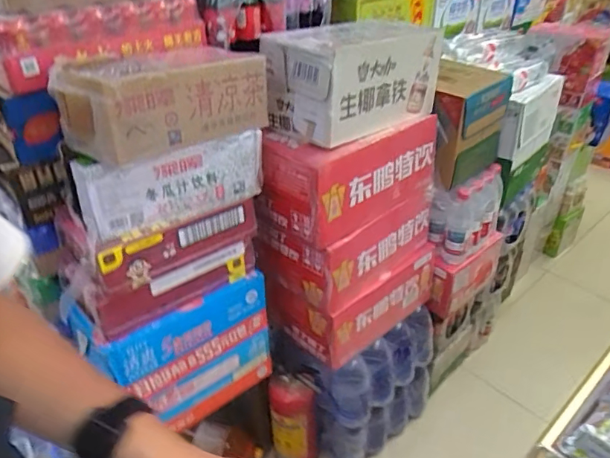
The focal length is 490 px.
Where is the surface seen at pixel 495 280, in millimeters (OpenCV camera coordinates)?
(666, 181, 1712)

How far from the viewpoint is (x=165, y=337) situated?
3.101ft

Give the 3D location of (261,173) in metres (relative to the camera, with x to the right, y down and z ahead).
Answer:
(-0.090, -0.114, 1.013)

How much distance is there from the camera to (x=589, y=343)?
202.1 centimetres

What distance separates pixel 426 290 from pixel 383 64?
2.243 ft

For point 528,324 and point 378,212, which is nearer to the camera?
point 378,212

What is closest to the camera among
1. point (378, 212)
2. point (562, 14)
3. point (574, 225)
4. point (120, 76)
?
point (120, 76)

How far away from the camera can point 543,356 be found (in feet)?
6.077

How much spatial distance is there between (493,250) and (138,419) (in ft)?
4.090

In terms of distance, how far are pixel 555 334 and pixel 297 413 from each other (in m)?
1.263

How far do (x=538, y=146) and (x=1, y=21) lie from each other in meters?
1.340

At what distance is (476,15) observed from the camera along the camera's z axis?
1607mm

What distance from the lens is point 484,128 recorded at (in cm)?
120.8

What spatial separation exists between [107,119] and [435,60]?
711 millimetres

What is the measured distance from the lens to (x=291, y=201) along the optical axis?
1018 mm

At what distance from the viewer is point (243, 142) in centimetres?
94.0

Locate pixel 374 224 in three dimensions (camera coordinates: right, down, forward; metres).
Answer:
(0.159, -0.009, 1.124)

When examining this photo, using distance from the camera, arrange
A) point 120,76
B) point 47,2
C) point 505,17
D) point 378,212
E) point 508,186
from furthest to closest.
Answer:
point 505,17 > point 508,186 > point 378,212 > point 47,2 > point 120,76

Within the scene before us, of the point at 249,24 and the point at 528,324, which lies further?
the point at 528,324

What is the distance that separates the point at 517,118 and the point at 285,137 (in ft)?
2.084

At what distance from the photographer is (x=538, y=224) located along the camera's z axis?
7.058 ft

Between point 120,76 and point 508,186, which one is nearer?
point 120,76

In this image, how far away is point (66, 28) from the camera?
2.844ft
